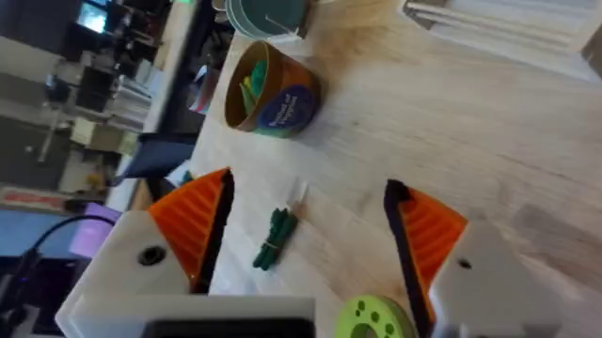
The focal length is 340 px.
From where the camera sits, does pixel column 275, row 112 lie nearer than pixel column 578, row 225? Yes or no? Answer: No.
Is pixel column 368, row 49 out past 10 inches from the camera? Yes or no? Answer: Yes.
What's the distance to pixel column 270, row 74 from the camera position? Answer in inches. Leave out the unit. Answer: 18
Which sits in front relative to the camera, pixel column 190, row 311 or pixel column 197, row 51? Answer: pixel column 190, row 311
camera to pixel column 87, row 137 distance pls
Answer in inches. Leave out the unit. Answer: 90
